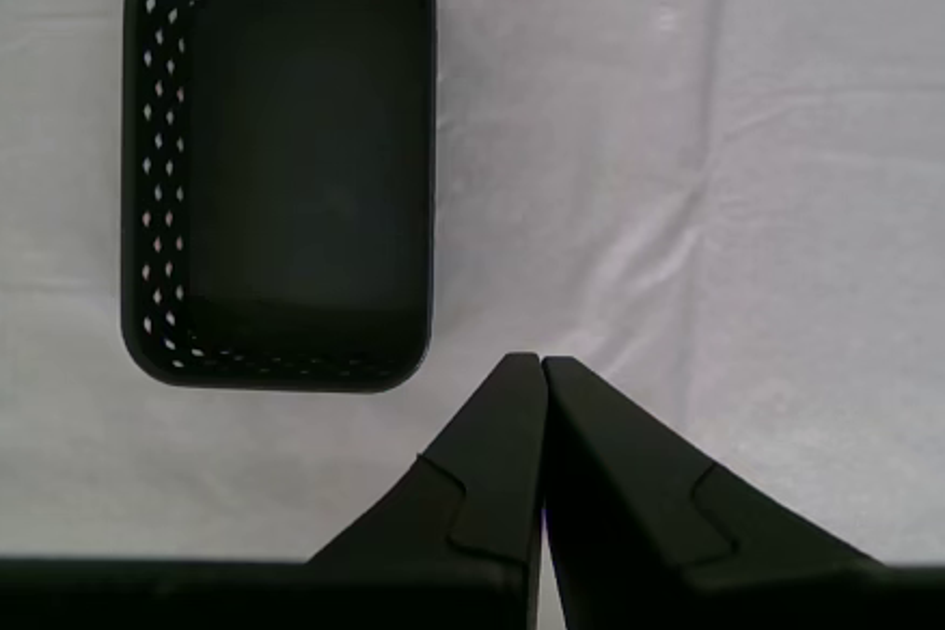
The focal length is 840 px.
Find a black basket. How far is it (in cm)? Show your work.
Location: (277, 59)
Edge pixels: (123, 161), (431, 164)
Span in pixels = sqrt((431 - 123)^2 + (164 - 161)^2) = 308 px
Real span ≈ 14.1 cm
Depth = focal length * real span / span in pixels = 840 * 14.1 / 308 = 38.5 cm
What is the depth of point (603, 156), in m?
0.407
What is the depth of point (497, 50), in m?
0.410
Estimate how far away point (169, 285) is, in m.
0.408
